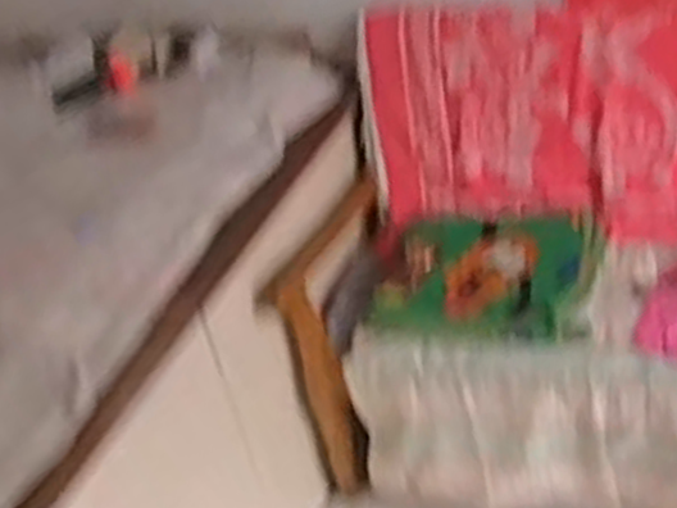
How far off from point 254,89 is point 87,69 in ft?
1.255

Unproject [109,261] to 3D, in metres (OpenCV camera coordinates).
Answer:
(-0.343, 0.011, 1.620)

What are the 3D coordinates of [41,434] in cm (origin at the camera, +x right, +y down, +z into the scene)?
(-35.9, 22.2, 131.3)

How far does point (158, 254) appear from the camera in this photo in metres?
1.617

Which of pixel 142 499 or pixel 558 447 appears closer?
pixel 142 499

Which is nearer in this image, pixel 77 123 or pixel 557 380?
pixel 557 380

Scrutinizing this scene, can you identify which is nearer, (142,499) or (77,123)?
(142,499)

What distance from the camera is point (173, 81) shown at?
2110mm

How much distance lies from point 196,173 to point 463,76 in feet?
1.788

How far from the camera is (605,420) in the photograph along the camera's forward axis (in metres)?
1.660

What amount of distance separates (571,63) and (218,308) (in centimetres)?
79.8

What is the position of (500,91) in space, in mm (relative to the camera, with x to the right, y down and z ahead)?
(314, -314, 1928)

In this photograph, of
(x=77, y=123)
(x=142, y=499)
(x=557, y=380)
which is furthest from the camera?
(x=77, y=123)

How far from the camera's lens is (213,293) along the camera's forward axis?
1.623 m

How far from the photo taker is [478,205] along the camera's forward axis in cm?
200.3

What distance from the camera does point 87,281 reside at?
62.30 inches

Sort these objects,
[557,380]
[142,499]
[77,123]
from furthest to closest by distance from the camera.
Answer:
[77,123], [557,380], [142,499]

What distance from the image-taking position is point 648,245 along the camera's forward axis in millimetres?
1838

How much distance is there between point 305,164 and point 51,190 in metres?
0.438

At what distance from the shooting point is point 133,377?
147.3 centimetres

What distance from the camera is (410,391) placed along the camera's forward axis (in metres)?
1.792

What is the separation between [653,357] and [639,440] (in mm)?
166

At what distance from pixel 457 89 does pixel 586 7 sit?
0.296 meters
